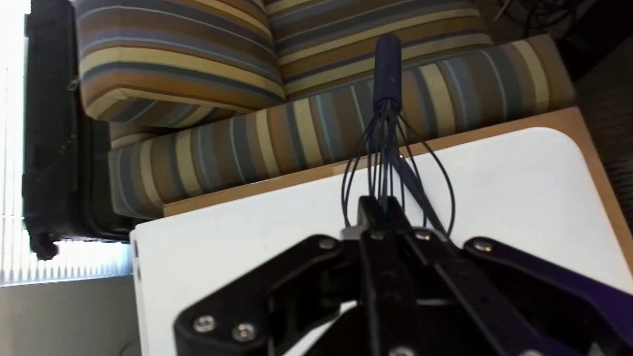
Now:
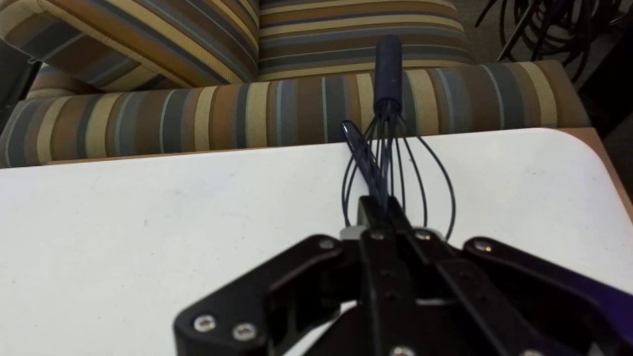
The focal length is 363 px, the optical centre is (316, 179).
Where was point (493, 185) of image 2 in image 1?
[501, 179]
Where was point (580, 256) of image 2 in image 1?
[562, 223]
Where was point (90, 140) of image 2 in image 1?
[185, 180]
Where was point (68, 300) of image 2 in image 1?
hidden
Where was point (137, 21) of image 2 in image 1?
[187, 70]
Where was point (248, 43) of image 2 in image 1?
[264, 37]
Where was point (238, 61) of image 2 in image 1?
[262, 62]
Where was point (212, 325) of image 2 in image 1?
on the gripper
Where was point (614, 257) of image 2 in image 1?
[584, 220]
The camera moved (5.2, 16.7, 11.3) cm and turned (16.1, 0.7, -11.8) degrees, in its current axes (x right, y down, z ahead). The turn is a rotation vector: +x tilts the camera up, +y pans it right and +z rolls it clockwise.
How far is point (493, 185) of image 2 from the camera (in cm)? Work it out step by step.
In image 1: (501, 179)
Lens distortion: small
Without the rotation = (501, 179) rotated by (-16.1, -0.7, 11.8) degrees = (491, 323)
Parallax in y = 323 - 185 = 138 px
Pixels from centre = 323 - 179 = 144 px
Depth = (focal length * move down - pixels from centre * move ahead) / parallax = (363 * 16.7 - 144 * 11.3) / 138 = (6062.1 - 1627.2) / 138 = 4434.9 / 138 = 32.1 cm
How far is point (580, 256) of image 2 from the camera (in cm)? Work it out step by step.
In image 1: (562, 223)
Lens distortion: small
Without the rotation = (562, 223) rotated by (-16.1, -0.7, 11.8) degrees = (553, 387)
Parallax in y = 387 - 256 = 131 px
Pixels from centre = 387 - 179 = 208 px
Depth = (focal length * move down - pixels from centre * move ahead) / parallax = (363 * 16.7 - 208 * 11.3) / 131 = (6062.1 - 2350.4) / 131 = 3711.7 / 131 = 28.3 cm
